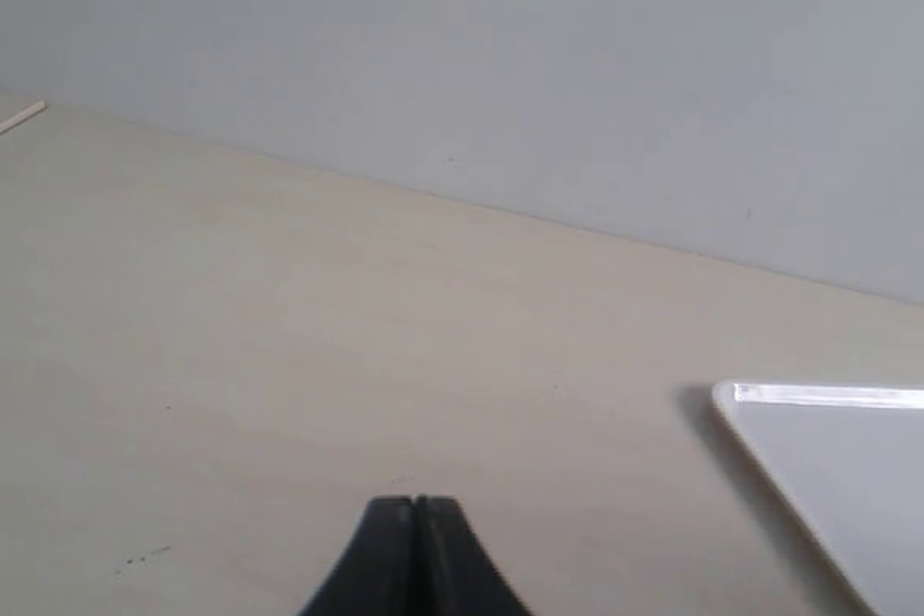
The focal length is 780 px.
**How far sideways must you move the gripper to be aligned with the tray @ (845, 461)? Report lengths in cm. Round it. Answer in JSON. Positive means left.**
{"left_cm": -25}

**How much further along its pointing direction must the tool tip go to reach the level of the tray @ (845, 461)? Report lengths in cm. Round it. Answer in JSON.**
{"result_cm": 31}

